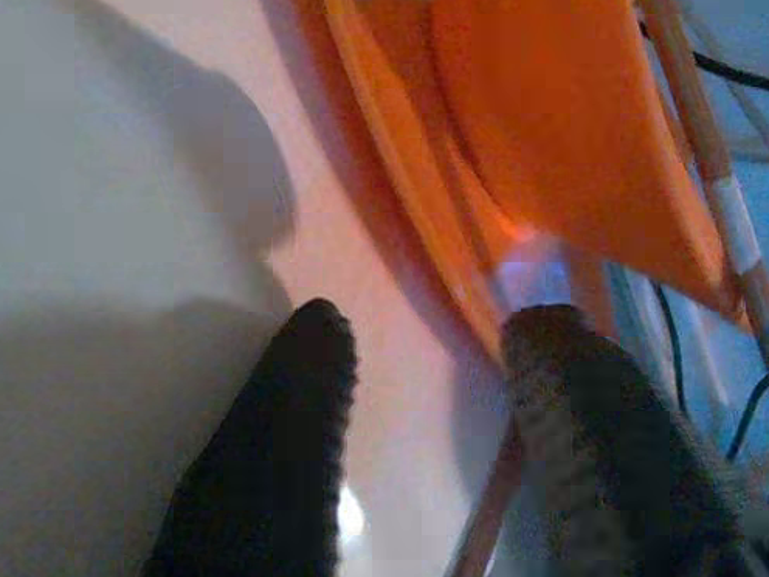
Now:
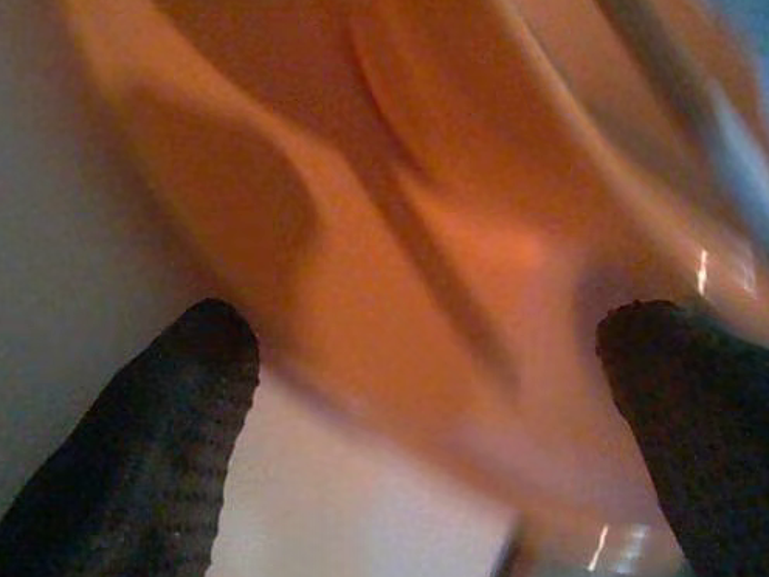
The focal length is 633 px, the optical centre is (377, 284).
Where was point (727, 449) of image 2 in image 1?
on the gripper
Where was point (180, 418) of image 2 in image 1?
on the gripper
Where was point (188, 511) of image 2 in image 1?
on the gripper
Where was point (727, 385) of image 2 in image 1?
on the gripper
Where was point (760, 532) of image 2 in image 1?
on the gripper
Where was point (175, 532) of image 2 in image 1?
on the gripper
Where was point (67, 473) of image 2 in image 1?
on the gripper
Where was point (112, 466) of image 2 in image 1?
on the gripper
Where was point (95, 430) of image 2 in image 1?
on the gripper
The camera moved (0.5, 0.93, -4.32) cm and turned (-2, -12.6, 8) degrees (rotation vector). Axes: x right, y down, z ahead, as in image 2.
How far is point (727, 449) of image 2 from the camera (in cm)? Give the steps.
In image 1: it moves with the camera, so can't triangulate
Estimated depth ~ 7.2 cm
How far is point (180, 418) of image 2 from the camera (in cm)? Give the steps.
In image 1: it moves with the camera, so can't triangulate
Estimated depth ~ 7.1 cm
